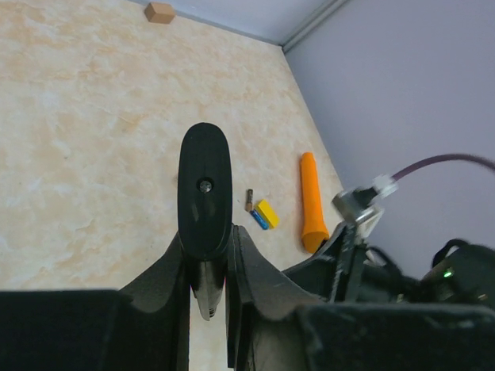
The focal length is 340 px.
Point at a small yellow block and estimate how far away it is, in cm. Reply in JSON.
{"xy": [263, 208], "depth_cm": 60.4}
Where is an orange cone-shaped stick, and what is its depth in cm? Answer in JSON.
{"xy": [314, 231], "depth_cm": 63.3}
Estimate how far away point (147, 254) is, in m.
0.443
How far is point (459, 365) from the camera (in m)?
0.031
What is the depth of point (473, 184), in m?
0.699
